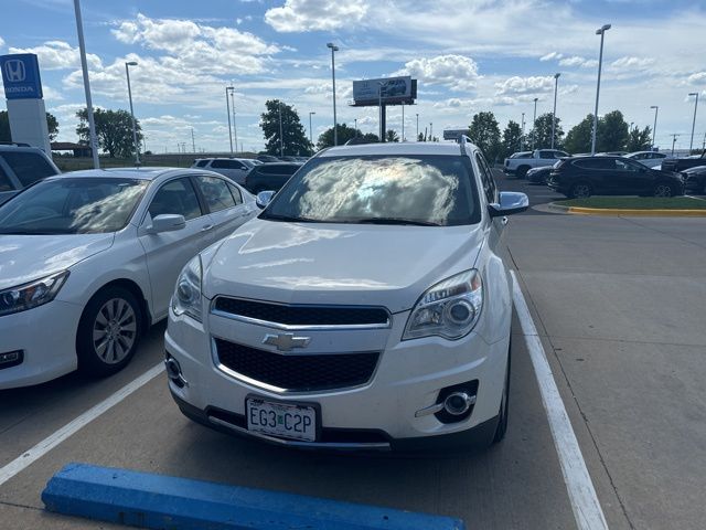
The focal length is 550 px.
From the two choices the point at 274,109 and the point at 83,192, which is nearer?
the point at 83,192

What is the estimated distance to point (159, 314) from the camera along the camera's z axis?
4852 mm

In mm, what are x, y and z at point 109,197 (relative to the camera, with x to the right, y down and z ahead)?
(-2209, -616, 4969)

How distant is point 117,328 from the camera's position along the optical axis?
4.29 meters

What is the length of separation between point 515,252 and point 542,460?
21.7 feet

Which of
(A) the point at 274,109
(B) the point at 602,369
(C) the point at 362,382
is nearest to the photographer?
(C) the point at 362,382

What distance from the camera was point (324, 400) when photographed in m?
2.53

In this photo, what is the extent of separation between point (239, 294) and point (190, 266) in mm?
643

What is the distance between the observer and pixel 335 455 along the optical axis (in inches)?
104

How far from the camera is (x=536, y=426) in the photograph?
3.49 meters

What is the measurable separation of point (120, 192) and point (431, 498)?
3849 millimetres

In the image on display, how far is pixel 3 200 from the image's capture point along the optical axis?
6.94 m

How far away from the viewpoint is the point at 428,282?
2.68m

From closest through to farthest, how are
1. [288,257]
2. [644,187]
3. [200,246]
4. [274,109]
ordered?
[288,257] < [200,246] < [644,187] < [274,109]

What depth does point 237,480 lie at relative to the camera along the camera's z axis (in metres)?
2.93

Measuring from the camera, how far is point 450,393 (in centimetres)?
255

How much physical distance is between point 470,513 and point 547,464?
668mm

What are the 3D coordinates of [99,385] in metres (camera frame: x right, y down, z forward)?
(-1.90, 0.91, 4.11)

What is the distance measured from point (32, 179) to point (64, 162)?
211ft

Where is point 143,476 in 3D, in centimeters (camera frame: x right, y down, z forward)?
(-108, 109, 283)

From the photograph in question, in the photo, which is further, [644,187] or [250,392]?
[644,187]

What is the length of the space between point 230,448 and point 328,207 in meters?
1.76
